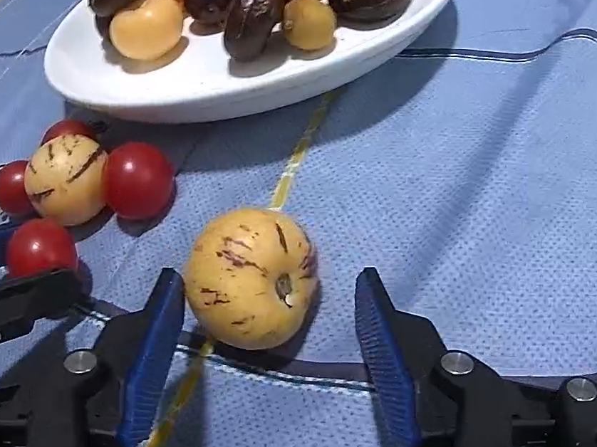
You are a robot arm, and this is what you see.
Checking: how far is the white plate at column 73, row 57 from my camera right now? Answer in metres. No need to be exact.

Estimated at 0.25 m.

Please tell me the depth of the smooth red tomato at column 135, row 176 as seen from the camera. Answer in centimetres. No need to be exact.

Its depth is about 17 cm.

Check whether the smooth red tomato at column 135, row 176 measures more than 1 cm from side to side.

Yes.

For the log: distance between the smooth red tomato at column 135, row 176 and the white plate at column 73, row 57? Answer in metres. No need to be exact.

They're about 0.13 m apart.

